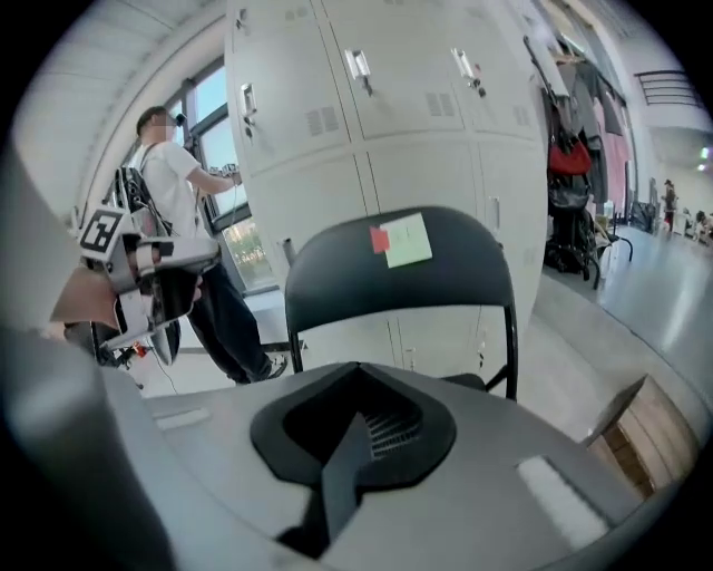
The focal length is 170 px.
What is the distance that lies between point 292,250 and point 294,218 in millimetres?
83

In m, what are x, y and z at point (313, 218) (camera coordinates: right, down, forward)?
(-0.115, -0.149, 0.385)

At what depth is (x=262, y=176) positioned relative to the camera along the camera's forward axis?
1.112 ft

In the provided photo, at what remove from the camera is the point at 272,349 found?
1164 millimetres

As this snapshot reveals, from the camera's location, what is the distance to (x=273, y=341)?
3.778 ft

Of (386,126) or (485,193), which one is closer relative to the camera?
(386,126)

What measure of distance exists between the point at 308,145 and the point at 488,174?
45.8cm

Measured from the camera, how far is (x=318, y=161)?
0.33 meters

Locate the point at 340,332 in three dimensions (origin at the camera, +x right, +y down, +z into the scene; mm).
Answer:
(-66, 170, 521)

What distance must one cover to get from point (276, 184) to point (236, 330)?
794 mm

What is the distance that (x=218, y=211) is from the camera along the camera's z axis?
1033 mm

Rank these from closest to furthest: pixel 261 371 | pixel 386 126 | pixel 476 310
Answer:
1. pixel 386 126
2. pixel 476 310
3. pixel 261 371

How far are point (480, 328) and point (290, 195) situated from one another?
732mm

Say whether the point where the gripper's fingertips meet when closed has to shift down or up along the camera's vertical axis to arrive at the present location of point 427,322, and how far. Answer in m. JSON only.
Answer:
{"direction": "down", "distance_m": 0.085}

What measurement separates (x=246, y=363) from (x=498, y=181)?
1.34 metres

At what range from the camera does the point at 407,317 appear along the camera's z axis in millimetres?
499

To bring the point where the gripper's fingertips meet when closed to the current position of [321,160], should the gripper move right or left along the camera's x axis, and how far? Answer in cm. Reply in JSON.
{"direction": "left", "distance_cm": 8.4}

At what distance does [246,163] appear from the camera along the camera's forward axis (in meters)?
0.32

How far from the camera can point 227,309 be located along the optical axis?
71.7 cm

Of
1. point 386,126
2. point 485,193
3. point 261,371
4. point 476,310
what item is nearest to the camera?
point 386,126

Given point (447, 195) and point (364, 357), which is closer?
point (447, 195)

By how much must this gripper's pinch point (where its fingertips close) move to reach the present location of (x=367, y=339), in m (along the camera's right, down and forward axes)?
(0.027, 0.144, 0.426)

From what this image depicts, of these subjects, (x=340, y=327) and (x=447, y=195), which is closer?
(x=447, y=195)

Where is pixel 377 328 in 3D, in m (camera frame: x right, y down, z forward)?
(0.051, 0.153, 0.515)

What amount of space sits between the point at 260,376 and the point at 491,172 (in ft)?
4.55

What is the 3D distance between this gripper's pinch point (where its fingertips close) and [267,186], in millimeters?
433

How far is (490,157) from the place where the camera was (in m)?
0.32
